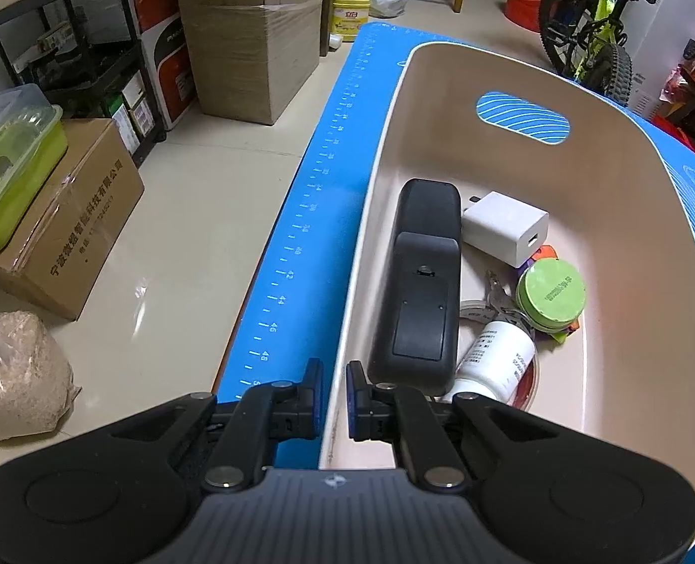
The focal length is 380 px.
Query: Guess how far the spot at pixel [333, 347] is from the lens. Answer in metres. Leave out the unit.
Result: 0.235
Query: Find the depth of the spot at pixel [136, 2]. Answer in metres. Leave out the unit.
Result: 0.575
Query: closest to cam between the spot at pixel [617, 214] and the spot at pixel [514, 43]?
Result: spot at pixel [617, 214]
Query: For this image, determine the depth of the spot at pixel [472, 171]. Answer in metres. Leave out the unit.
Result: 0.303
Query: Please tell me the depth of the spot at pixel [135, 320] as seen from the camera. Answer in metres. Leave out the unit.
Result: 0.693
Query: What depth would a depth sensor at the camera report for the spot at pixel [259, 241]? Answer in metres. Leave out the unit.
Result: 0.810
